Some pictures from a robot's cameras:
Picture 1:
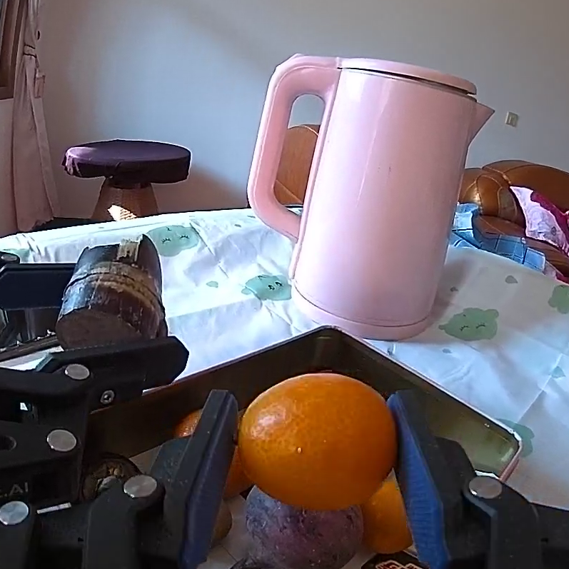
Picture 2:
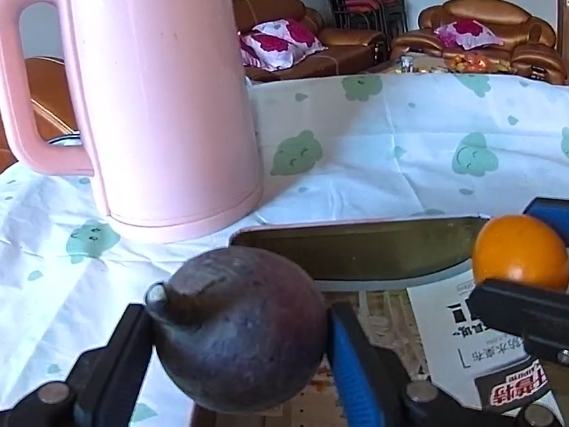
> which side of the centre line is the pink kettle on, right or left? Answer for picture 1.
Right
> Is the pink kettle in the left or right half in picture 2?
Left
